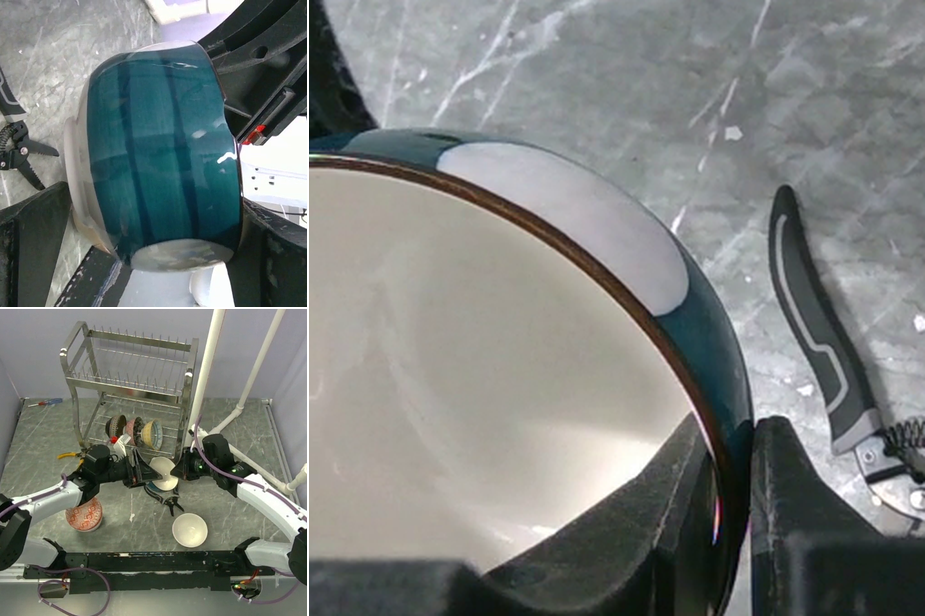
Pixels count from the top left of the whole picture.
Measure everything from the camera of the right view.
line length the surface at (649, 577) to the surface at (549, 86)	0.344m
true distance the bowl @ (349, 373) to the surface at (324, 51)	0.102m
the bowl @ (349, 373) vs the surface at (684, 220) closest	The bowl @ (349, 373)
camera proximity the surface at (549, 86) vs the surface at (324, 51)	The surface at (324, 51)
